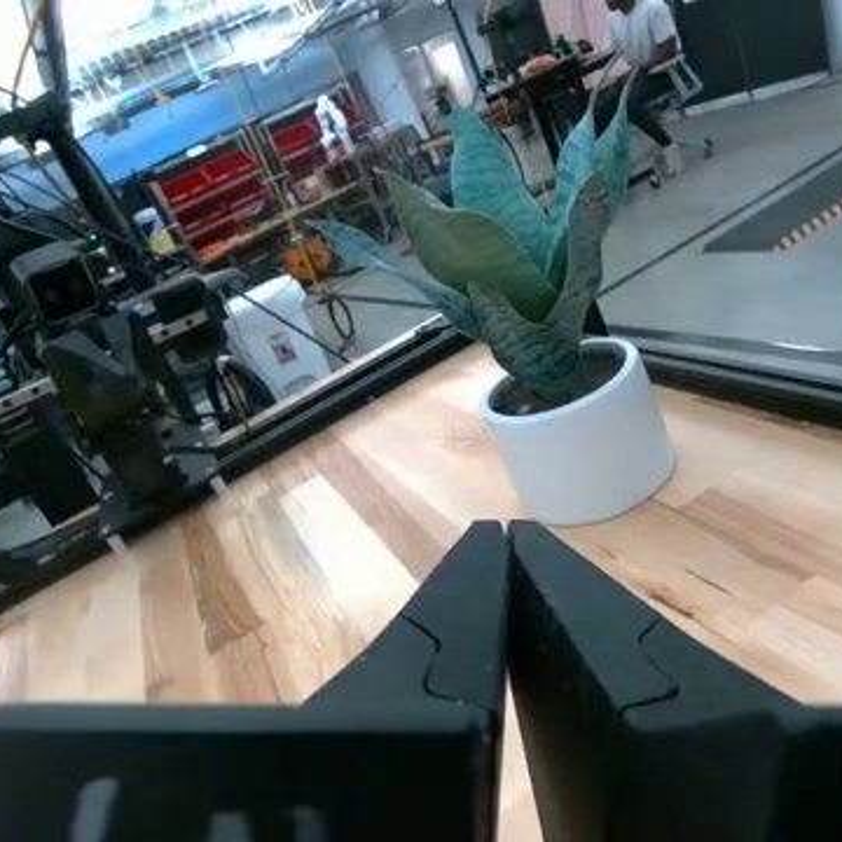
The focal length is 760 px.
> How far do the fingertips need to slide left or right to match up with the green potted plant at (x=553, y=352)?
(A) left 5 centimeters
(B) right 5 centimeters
(B)
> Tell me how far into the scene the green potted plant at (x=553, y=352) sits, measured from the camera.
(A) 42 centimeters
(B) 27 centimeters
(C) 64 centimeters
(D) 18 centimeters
(A)
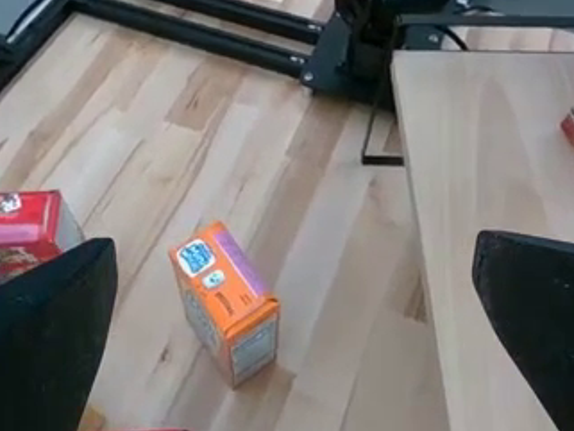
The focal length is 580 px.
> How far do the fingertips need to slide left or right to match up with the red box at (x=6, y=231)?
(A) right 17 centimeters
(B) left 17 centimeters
(B)
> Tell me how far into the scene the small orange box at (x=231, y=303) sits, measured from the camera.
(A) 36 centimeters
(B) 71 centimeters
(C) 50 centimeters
(A)
